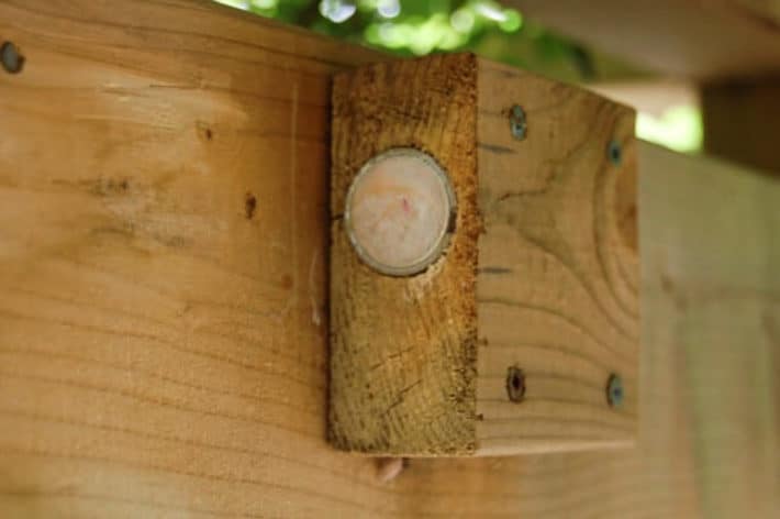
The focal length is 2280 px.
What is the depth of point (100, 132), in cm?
47.0
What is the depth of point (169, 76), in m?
0.487
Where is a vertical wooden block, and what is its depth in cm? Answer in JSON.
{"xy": [491, 268], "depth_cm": 50.4}
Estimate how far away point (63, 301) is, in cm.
45.9
